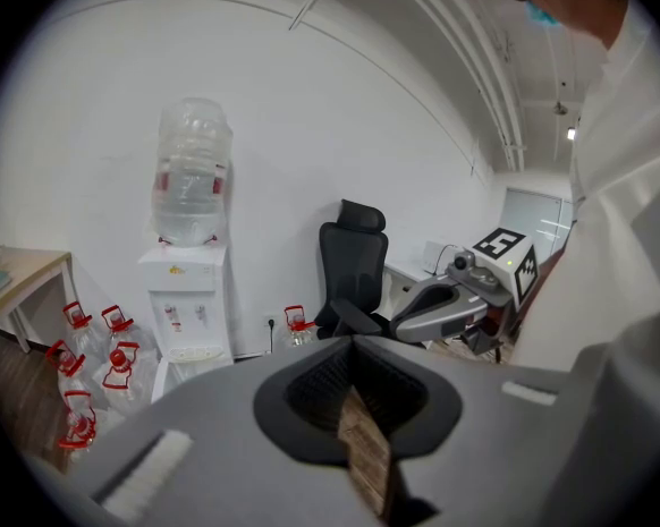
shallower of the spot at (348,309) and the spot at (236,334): The spot at (348,309).
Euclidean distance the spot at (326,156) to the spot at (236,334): 117.6 centimetres.
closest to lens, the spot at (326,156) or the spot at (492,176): The spot at (326,156).
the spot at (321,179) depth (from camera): 89.2 centimetres.
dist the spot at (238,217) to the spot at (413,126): 143.6 centimetres.
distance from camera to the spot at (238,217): 76.7 centimetres.
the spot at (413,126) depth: 103.8 centimetres.
